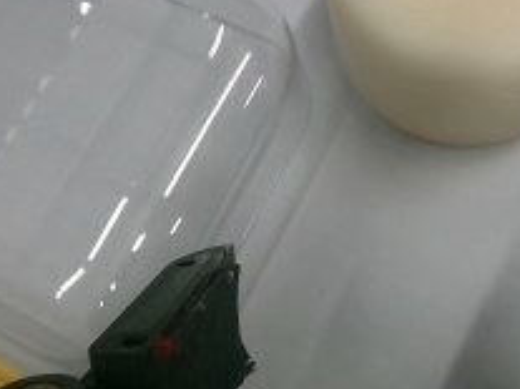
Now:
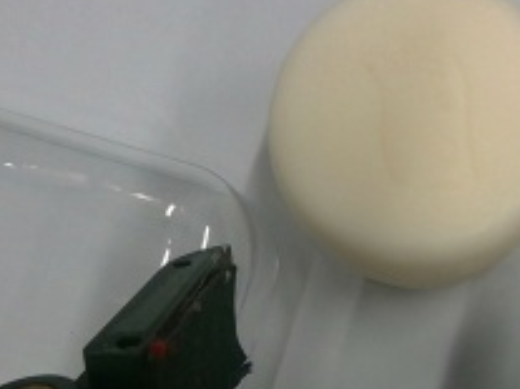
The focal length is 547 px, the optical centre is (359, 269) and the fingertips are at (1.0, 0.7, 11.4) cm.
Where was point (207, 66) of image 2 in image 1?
out of view
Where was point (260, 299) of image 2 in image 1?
[286, 140]
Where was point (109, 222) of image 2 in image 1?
[147, 41]
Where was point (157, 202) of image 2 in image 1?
[206, 21]
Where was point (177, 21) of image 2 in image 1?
out of view
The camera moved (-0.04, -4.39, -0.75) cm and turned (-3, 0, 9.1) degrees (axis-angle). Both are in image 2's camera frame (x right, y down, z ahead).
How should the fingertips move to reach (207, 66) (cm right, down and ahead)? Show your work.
Same point in image 1: out of view, so can't triangulate
Estimated depth ~ 15.6 cm
Right of the camera = (x - centre x) * depth / focal length = (207 - 359) * 15.6 / 547 = -4.3 cm
Down from the camera = (y - centre y) * depth / focal length = (66 - 269) * 15.6 / 547 = -5.8 cm
Offset = (right, down, depth) - fingertips = (-4.3, -5.8, 15.6) - (1.0, 0.7, 11.4) = (-5.3, -6.5, 4.2) cm
Between the fingers? no
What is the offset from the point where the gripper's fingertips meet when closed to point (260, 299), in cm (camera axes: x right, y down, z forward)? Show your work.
Same point in image 1: (286, 140)
Lens distortion: small
Corrected for the turn = (286, 140) rotated by (3, 0, -9.1) degrees = (263, 123)
Parallax in y = 123 - 299 = -176 px
Pixels from centre = 123 - 269 = -146 px
Depth = (focal length * move down - pixels from centre * move ahead) / parallax = (547 * (-4.39) - (-146) * (-0.75)) / (-176) = (-2401.33 - 109.5) / (-176) = -2510.83 / (-176) = 14.3 cm
Right of the camera = (x - centre x) * depth / focal length = (260 - 359) * 14.3 / 547 = -2.6 cm
Down from the camera = (y - centre y) * depth / focal length = (299 - 269) * 14.3 / 547 = 0.8 cm
Offset = (right, down, depth) - fingertips = (-2.6, 0.8, 14.3) - (1.0, 0.7, 11.4) = (-3.6, 0.1, 2.9) cm
Between the fingers? no
